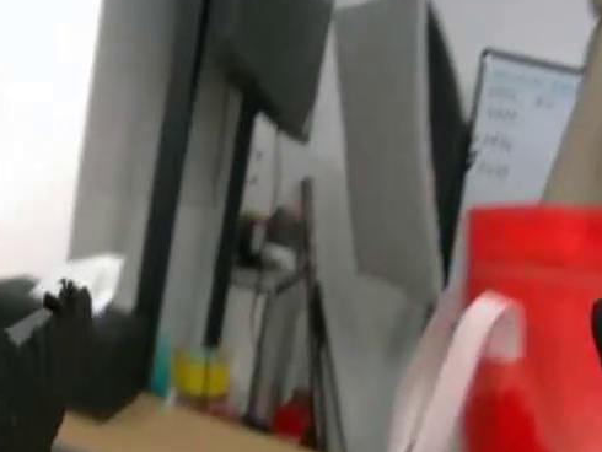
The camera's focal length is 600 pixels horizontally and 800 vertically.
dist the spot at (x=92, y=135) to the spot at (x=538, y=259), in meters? About 0.777 meters.
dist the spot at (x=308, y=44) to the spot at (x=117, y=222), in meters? About 0.611 meters.
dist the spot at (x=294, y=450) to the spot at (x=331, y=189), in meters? About 2.452 meters.
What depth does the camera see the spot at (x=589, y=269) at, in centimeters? About 27.5 centimeters.
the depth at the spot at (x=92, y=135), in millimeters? About 930 millimeters.
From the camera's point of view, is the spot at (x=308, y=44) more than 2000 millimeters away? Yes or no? No.
